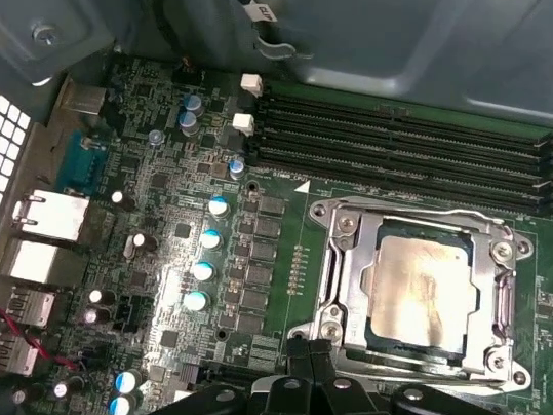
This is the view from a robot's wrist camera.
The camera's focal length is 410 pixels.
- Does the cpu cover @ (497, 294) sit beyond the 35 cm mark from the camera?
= no
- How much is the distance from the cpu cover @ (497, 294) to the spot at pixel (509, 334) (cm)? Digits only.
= 1.7
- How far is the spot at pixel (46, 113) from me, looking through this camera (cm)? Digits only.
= 16.4
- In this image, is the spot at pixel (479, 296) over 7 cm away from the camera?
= yes
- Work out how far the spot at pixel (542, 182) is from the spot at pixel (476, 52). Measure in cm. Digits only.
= 6.9
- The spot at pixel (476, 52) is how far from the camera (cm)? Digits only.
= 16.0
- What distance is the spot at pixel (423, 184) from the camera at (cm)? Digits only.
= 18.7
